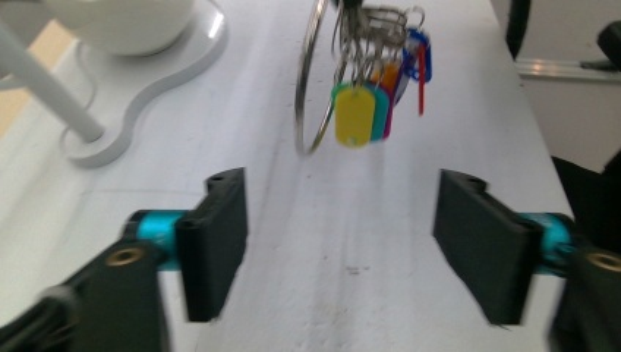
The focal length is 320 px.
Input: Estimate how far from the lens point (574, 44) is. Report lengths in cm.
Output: 122.8
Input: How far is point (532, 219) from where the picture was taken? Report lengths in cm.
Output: 7.8
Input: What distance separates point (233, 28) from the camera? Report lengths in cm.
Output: 37.2
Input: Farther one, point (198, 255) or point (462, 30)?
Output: point (462, 30)
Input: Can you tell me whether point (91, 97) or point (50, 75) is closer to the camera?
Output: point (50, 75)
